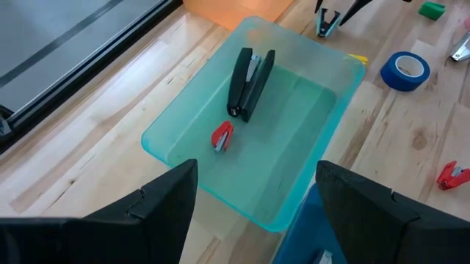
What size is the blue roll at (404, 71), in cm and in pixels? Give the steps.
Real size ≈ 6.7 cm
Endpoints: (390, 86), (419, 57)
Size in the image = √((419 - 390)² + (86 - 57)²) = 41 px
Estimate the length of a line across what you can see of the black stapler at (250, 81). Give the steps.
Real size ≈ 5.0 cm
Endpoints: (232, 75), (263, 87)
Size in the image = √((263 - 232)² + (87 - 75)²) = 33 px
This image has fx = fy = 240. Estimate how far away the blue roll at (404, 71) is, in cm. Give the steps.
Distance from the camera = focal length · real size / size in the image = 240 · 6.7 / 41 = 39.2 cm
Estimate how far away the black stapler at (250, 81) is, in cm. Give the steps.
Distance from the camera = focal length · real size / size in the image = 240 · 5.0 / 33 = 36.4 cm
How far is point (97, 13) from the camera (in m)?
1.699
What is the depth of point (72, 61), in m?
1.514
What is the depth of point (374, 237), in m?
0.070
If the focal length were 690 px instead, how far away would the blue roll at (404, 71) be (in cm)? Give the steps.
Distance from the camera = focal length · real size / size in the image = 690 · 6.7 / 41 = 112.8 cm
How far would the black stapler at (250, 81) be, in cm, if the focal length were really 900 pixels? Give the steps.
Distance from the camera = focal length · real size / size in the image = 900 · 5.0 / 33 = 136.4 cm
